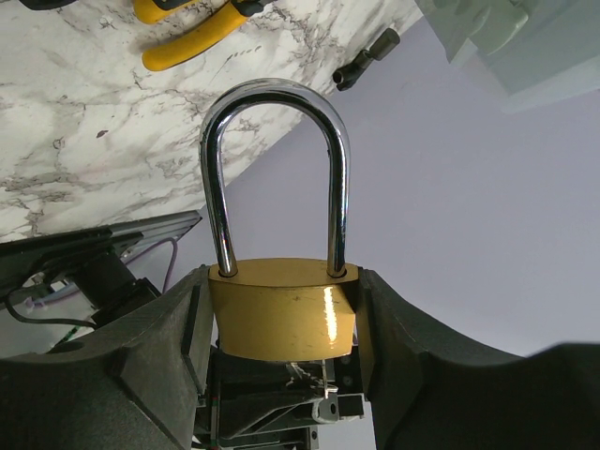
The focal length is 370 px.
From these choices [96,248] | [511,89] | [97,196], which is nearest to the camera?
[97,196]

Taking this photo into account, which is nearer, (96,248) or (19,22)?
(19,22)

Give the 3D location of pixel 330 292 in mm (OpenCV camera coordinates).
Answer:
(9, 22, 128)

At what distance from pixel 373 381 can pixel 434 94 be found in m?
0.694

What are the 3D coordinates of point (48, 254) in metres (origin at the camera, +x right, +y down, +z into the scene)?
(-0.272, 0.027, 0.388)

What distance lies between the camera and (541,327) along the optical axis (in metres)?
0.721

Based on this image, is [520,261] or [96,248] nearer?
[96,248]

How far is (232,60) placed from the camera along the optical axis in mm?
321

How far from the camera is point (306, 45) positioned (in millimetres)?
404

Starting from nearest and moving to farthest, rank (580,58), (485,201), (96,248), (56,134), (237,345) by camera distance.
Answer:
(237,345) < (56,134) < (580,58) < (96,248) < (485,201)

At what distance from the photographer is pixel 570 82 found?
1.063ft

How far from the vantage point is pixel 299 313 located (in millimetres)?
127

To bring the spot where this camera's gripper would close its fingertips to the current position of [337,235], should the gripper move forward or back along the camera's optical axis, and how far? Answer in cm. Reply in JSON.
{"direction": "back", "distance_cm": 2.3}

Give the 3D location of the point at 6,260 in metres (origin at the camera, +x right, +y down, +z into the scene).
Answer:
(-0.278, 0.029, 0.340)

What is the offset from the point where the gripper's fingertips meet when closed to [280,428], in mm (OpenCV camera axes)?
(-9, 118, 102)

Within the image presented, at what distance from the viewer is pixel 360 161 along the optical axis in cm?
71.9

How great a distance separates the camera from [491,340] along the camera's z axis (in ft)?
2.414

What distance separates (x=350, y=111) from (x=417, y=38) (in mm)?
178

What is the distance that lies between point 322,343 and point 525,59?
0.358 meters

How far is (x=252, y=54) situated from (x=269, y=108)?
17.2 cm

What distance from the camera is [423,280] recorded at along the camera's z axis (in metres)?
0.735

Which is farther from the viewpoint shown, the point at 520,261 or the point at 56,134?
the point at 520,261

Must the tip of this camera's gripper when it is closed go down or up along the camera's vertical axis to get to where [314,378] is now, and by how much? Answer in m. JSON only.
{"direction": "down", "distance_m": 0.057}

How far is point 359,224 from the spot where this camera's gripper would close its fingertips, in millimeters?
599

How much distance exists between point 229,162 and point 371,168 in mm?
281

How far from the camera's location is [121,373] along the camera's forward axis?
2.56 inches

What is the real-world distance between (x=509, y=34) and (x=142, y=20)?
27.3 cm
